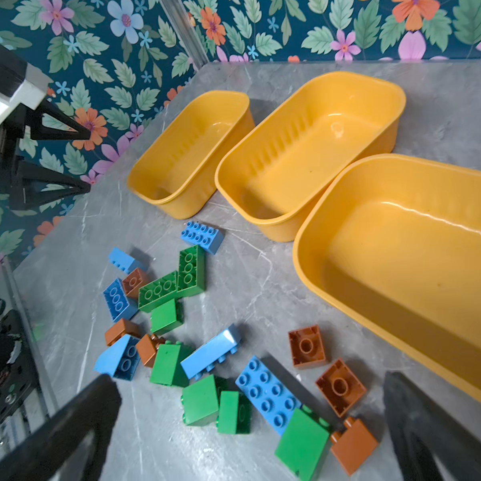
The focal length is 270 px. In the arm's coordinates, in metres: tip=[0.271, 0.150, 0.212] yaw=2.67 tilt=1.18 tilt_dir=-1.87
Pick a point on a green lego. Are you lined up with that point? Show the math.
Green lego: at (304, 441)
Spot straight below the gripper: (325, 428)
Gap right in the picture: about -0.019 m
Gap up in the picture: about -0.009 m
Picture right, in the arm's axes = (cos(yaw), sin(yaw)) = (cos(2.67), sin(2.67)) = (-0.891, 0.454)
Picture up, in the arm's axes = (-sin(yaw), cos(yaw)) = (-0.454, -0.891)
Move = gap right * picture right + gap up * picture up = -0.019 * (-0.891, 0.454) + (-0.009) * (-0.454, -0.891) = (0.021, -0.001) m
New position = tip + move = (0.271, 0.150) + (0.021, -0.001) = (0.292, 0.149) m
Distance to move = sqrt(0.021^2 + (-0.001)^2) = 0.021 m
Lined up (within 0.02 m)? 0.021 >= 0.02, so no
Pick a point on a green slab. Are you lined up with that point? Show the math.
Green slab: at (167, 374)
Spot straight below the gripper: (325, 428)
Gap right in the picture: about -0.162 m
Gap up in the picture: about 0.051 m
Picture right, in the arm's axes = (cos(yaw), sin(yaw)) = (cos(2.67), sin(2.67)) = (-0.891, 0.454)
Picture up, in the arm's axes = (-sin(yaw), cos(yaw)) = (-0.454, -0.891)
Move = gap right * picture right + gap up * picture up = -0.162 * (-0.891, 0.454) + 0.051 * (-0.454, -0.891) = (0.121, -0.119) m
New position = tip + move = (0.271, 0.150) + (0.121, -0.119) = (0.392, 0.031) m
Distance to move = sqrt(0.121^2 + (-0.119)^2) = 0.170 m
Lined up (within 0.02 m)? 0.170 >= 0.02, so no
